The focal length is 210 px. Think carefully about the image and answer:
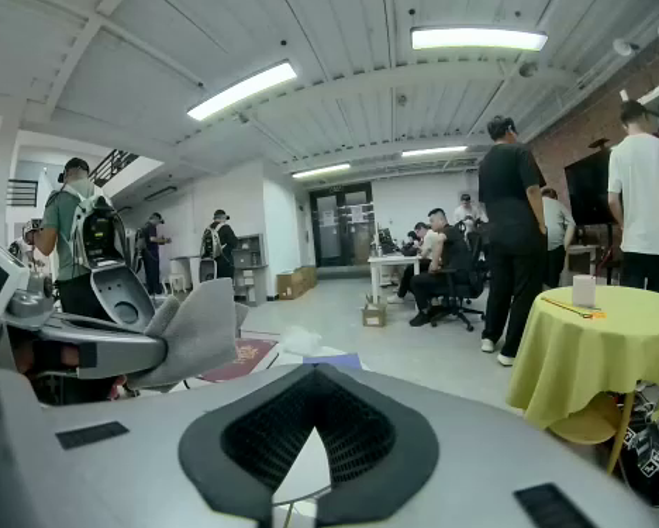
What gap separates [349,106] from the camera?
2.53 m

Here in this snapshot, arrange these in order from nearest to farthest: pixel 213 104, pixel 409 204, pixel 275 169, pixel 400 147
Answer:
pixel 213 104 → pixel 400 147 → pixel 275 169 → pixel 409 204

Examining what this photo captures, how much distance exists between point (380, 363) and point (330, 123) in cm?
324.4

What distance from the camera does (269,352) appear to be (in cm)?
53.2

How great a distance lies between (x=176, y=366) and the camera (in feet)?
0.48

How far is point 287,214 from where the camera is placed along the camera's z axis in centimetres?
452.1

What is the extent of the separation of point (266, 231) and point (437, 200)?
3890mm

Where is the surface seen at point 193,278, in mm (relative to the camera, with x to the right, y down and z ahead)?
(-2716, 292, 3820)

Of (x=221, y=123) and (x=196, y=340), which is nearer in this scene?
(x=196, y=340)

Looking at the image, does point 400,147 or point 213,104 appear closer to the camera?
point 213,104

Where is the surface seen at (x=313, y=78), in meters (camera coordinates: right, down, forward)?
(-0.156, -2.068, 1.922)

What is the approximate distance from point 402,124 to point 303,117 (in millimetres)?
1594

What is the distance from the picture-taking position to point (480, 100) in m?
2.21

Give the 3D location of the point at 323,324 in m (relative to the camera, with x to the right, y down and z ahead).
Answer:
(-0.072, 0.726, 2.511)

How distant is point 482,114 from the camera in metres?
2.42

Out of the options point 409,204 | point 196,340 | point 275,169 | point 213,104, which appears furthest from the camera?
point 409,204

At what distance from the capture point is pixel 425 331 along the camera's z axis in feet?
6.65

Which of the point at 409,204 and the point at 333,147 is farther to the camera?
the point at 409,204

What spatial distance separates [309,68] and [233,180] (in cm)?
268.9

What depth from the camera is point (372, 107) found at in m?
2.58

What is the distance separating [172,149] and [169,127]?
561mm

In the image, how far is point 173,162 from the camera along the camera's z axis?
2895mm

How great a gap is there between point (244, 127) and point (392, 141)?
2592 millimetres
